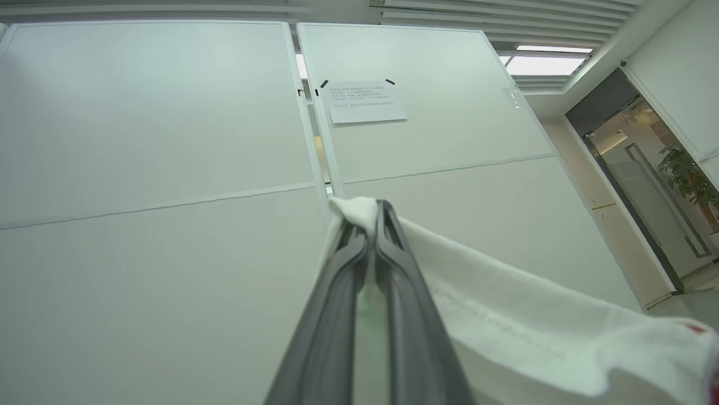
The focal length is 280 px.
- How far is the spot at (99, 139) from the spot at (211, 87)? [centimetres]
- 36.3 cm.
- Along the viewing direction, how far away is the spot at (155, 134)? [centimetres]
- 82.3 cm.
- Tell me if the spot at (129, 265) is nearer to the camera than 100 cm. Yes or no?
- Yes.
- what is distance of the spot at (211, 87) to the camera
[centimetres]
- 93.6 cm.
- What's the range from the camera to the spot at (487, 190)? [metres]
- 1.035 m.
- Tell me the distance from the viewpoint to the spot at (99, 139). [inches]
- 30.7 in.
